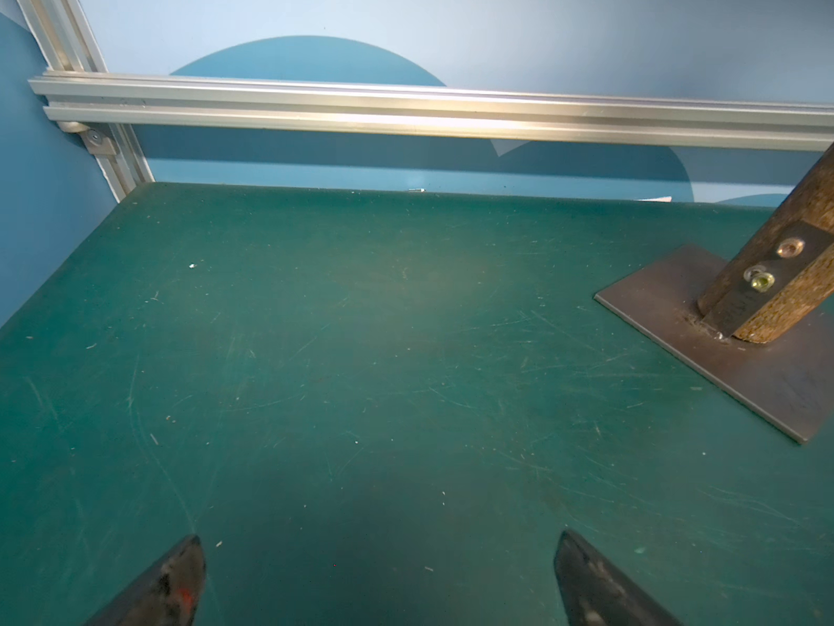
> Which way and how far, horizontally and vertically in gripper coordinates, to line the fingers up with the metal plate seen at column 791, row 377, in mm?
Right: 254 mm, then down: 37 mm.
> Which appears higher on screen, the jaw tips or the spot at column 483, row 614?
The jaw tips.
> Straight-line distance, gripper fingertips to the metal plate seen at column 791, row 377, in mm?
About 283 mm.
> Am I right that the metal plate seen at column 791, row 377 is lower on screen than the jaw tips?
No.
